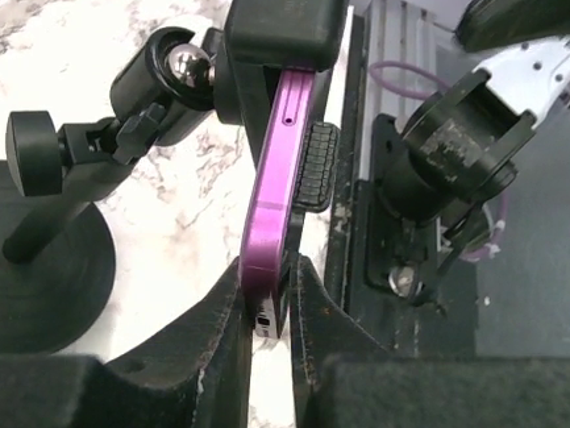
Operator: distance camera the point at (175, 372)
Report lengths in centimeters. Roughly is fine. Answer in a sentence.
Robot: Its depth is about 7cm.
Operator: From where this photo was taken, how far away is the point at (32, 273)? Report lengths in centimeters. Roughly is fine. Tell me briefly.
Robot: 34cm, roughly.
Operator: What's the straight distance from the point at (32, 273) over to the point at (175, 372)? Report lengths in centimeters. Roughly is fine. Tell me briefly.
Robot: Around 31cm.
